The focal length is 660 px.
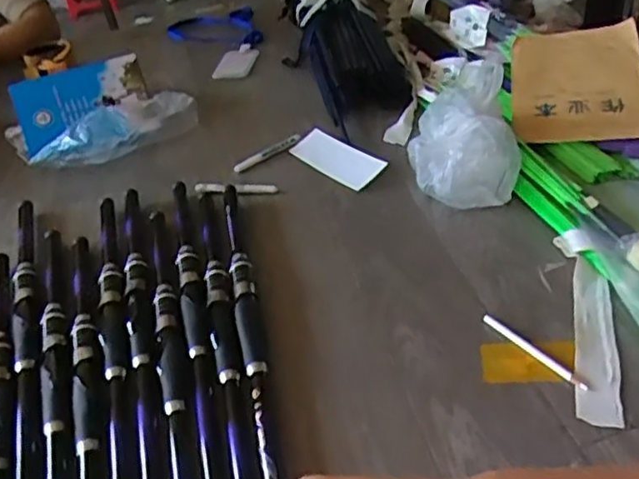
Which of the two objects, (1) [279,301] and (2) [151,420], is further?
(1) [279,301]

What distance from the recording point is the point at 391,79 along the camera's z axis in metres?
1.101

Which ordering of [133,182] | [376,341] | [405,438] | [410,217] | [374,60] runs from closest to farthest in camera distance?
1. [405,438]
2. [376,341]
3. [410,217]
4. [133,182]
5. [374,60]

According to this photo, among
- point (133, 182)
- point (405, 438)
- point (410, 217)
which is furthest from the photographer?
point (133, 182)

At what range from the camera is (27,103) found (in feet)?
3.579

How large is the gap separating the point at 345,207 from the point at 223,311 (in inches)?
10.01

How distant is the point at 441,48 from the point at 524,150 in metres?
0.420

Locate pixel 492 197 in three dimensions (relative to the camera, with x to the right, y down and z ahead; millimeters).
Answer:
(227, -56, 856)

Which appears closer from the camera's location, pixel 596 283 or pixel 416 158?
pixel 596 283

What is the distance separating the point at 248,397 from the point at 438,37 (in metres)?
0.852

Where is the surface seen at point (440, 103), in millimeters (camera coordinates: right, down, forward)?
(170, -191, 919)

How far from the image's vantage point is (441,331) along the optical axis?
692 mm

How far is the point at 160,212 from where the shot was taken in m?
0.915

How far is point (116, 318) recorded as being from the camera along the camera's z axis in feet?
2.463

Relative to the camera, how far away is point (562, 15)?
4.292 ft

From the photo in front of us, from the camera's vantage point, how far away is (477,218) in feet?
2.764

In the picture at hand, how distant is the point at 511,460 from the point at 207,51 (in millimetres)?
1094

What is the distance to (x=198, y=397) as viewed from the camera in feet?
2.136

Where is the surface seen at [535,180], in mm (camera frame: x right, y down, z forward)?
(277, -76, 835)

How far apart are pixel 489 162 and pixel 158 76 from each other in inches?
27.86

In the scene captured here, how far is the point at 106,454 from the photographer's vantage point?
61.8 centimetres

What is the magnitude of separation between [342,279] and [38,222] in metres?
0.464

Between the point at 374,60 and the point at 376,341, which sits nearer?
the point at 376,341
